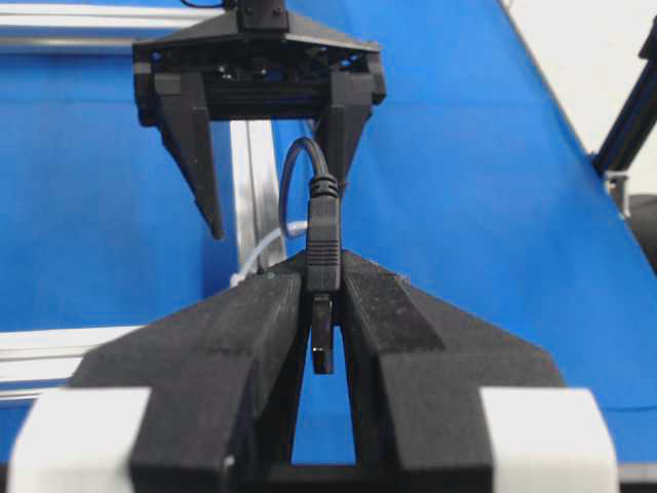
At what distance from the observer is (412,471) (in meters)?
0.060

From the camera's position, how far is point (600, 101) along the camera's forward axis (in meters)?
1.395

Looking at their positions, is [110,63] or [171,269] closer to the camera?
[171,269]

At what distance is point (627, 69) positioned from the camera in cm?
149.8

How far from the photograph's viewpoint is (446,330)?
8.7 cm

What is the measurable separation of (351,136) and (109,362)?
281 millimetres

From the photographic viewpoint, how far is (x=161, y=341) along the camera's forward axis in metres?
0.082

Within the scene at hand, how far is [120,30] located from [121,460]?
519 millimetres

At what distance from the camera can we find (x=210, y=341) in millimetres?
83

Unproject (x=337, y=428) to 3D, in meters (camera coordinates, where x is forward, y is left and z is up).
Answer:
(0.354, -0.011, -0.101)

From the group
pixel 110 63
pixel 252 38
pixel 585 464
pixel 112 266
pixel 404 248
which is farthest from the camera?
pixel 110 63

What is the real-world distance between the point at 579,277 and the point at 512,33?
0.316m

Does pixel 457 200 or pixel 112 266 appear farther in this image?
pixel 457 200

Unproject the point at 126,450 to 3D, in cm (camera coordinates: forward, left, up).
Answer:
(6.2, 1.8, -2.0)

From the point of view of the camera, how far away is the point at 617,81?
4.784 feet

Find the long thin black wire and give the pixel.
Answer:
(323, 248)

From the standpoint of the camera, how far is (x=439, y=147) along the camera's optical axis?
1.723 ft

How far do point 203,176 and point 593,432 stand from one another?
0.280 m
